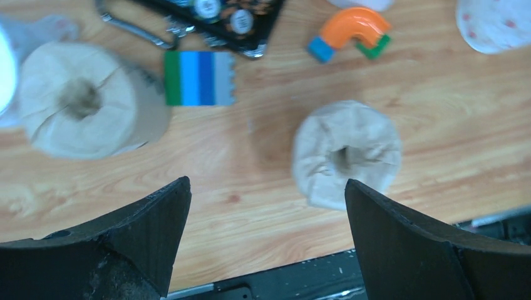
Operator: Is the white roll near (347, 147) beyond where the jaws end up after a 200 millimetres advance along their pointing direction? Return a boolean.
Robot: false
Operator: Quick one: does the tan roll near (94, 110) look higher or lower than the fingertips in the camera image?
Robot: higher
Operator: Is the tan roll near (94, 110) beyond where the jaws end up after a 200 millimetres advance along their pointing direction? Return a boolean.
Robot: false
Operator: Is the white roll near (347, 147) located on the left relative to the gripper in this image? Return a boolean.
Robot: false
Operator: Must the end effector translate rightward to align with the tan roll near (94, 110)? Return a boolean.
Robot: false
